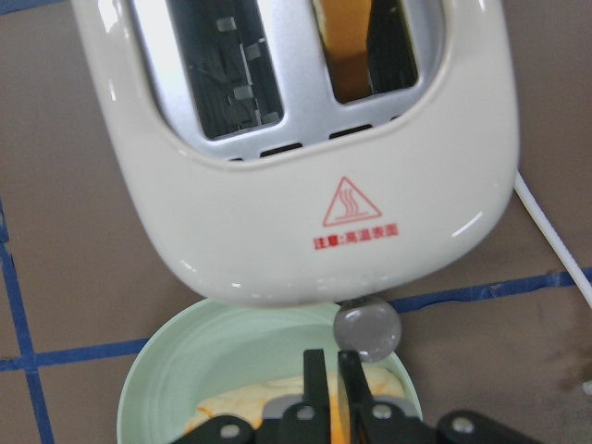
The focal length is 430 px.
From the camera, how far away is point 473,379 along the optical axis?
0.287 metres

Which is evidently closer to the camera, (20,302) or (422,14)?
(422,14)

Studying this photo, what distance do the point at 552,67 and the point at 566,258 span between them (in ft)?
0.400

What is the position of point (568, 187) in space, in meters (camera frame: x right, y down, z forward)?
(0.172, -0.021, 0.274)

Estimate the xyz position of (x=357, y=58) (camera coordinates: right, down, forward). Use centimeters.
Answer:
(1.7, -5.0, 13.3)

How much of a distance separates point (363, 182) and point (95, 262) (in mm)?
236

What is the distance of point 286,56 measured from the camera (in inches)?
5.12

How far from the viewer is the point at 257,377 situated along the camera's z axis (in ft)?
0.949

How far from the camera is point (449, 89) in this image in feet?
0.412

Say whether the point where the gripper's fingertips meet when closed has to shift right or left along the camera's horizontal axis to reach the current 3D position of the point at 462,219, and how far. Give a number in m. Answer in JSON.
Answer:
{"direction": "right", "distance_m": 0.038}

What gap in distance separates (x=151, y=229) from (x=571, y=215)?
262mm

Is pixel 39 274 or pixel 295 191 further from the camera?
pixel 39 274

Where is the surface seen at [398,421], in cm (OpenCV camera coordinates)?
(2.5, 5.2, 10.9)

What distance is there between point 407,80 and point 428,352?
0.210 metres

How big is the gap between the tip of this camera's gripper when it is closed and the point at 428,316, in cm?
14.6

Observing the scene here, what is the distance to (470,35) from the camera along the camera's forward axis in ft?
0.406

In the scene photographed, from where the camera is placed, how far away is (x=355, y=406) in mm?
120

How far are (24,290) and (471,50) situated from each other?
0.317 m

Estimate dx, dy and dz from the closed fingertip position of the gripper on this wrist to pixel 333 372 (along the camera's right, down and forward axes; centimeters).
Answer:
(1.1, 4.2, 12.5)

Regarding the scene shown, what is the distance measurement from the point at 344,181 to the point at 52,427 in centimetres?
30.8

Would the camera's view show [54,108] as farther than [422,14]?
Yes

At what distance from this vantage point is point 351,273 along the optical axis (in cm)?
13.2

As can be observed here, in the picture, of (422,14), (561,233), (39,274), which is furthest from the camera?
(39,274)

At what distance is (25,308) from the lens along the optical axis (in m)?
0.300

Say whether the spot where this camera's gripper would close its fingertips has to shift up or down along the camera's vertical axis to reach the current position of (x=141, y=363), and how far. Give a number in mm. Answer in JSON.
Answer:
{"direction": "down", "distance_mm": 34}

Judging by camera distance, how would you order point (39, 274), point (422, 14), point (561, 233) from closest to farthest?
point (422, 14)
point (561, 233)
point (39, 274)

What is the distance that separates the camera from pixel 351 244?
0.130 metres
